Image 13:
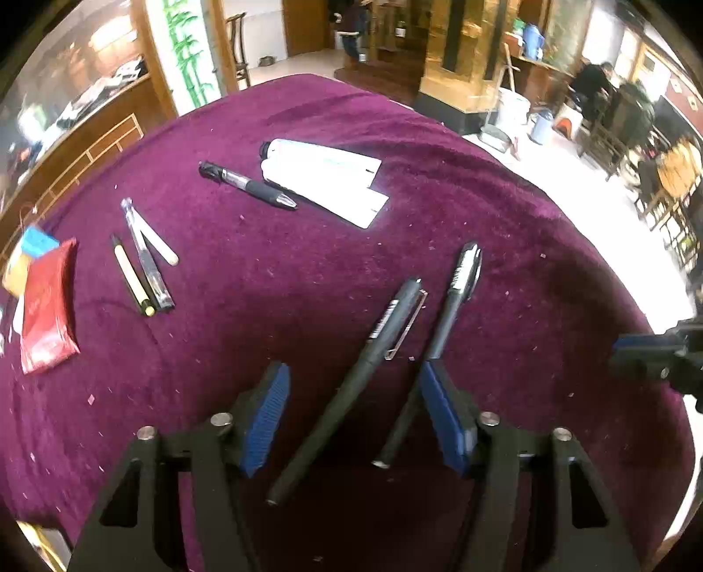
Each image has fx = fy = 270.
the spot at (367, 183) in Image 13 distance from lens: 19.5 cm
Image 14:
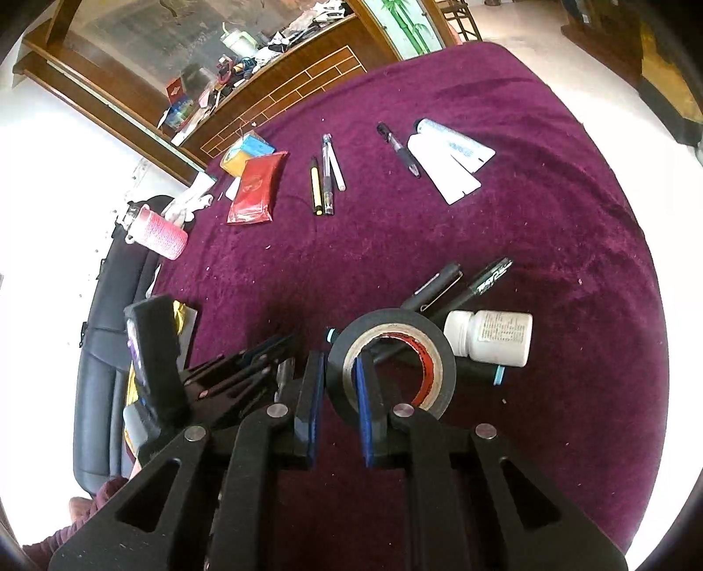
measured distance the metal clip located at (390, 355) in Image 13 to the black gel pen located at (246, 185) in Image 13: 17.0 cm
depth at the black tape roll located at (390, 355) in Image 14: 19.8 cm
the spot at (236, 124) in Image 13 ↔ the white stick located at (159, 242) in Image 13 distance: 20.1 cm
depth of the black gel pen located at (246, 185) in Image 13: 19.4 cm
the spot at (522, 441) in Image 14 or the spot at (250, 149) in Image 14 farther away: The spot at (250, 149) in Image 14
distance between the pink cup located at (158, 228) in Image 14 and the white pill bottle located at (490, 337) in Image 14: 62.7 cm
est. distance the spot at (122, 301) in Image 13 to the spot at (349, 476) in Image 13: 19.9 cm
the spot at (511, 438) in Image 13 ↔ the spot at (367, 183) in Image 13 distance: 18.9 cm
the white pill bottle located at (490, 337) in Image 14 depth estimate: 14.3 cm
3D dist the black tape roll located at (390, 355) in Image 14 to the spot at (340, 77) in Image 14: 111.1 cm
